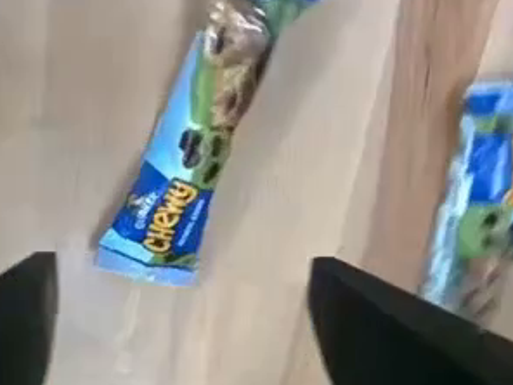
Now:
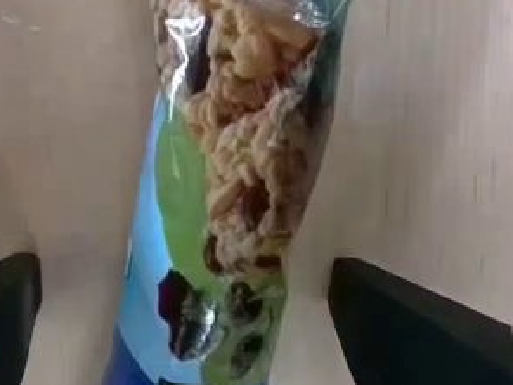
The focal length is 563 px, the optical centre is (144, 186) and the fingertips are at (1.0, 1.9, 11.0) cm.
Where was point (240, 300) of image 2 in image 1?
[215, 146]
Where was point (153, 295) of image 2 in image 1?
[176, 139]
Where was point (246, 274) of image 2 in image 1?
[222, 133]
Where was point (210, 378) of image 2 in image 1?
[194, 180]
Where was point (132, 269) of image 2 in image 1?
[163, 129]
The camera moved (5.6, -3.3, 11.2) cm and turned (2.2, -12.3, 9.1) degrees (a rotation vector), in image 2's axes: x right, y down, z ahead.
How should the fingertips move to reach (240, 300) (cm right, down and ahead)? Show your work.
In image 1: (215, 146)
Lens distortion: small
Without the rotation = (215, 146) rotated by (-2.2, 12.3, -9.1) degrees = (336, 145)
Parallax in y = 145 - 300 = -155 px
Pixels from centre = 145 - 186 = -41 px
Depth = (focal length * move down - pixels from centre * move ahead) / parallax = (563 * (-3.3) - (-41) * 11.2) / (-155) = (-1857.9 - (-459.2)) / (-155) = -1398.7 / (-155) = 9.0 cm
Right of the camera = (x - centre x) * depth / focal length = (240 - 144) * 9.0 / 563 = 1.5 cm
Down from the camera = (y - centre y) * depth / focal length = (300 - 186) * 9.0 / 563 = 1.8 cm
Offset = (right, down, depth) - fingertips = (1.5, 1.8, 9.0) - (1.0, 1.9, 11.0) = (0.5, -0.1, -2.0) cm
Between the fingers? yes
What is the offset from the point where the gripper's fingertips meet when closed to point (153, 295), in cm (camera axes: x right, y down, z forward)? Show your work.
In image 1: (176, 139)
Lens distortion: small
Without the rotation = (176, 139) rotated by (-2.2, 12.3, -9.1) degrees = (293, 145)
Parallax in y = 145 - 295 = -150 px
Pixels from centre = 145 - 186 = -41 px
Depth = (focal length * move down - pixels from centre * move ahead) / parallax = (563 * (-3.3) - (-41) * 11.2) / (-150) = (-1857.9 - (-459.2)) / (-150) = -1398.7 / (-150) = 9.3 cm
Right of the camera = (x - centre x) * depth / focal length = (153 - 144) * 9.3 / 563 = 0.1 cm
Down from the camera = (y - centre y) * depth / focal length = (295 - 186) * 9.3 / 563 = 1.8 cm
Offset = (right, down, depth) - fingertips = (0.1, 1.8, 9.3) - (1.0, 1.9, 11.0) = (-0.9, -0.1, -1.7) cm
Between the fingers? yes
